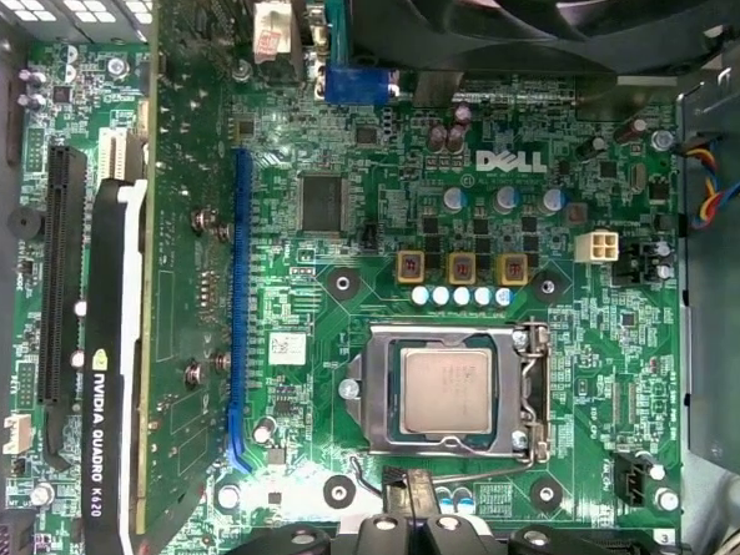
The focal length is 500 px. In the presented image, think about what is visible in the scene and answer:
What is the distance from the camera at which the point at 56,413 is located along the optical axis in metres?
0.17

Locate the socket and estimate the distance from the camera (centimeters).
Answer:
[452,393], 17.4 centimeters

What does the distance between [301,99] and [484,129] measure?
0.07 m

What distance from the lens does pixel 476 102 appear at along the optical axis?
186mm

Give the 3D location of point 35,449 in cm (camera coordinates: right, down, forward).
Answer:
(-12.0, 6.2, 17.4)

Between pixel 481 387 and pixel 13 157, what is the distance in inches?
7.50

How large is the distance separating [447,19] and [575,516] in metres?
0.17

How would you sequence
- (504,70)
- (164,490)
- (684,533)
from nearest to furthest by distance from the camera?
(164,490)
(504,70)
(684,533)

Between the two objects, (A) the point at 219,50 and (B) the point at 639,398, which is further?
(B) the point at 639,398

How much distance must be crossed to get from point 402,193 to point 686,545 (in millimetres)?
160

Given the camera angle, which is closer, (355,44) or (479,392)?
(355,44)

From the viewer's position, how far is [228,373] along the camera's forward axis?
6.49 inches

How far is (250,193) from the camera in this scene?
17.9cm

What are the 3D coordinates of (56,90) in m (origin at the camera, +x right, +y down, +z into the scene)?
(-0.117, -0.070, 0.183)

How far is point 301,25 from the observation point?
0.17m

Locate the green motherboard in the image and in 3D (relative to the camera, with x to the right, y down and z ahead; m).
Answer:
(347, 162), at (-0.008, -0.043, 0.184)

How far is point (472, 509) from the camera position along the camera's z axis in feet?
0.57

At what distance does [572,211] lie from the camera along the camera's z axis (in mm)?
178

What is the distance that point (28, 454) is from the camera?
0.17m
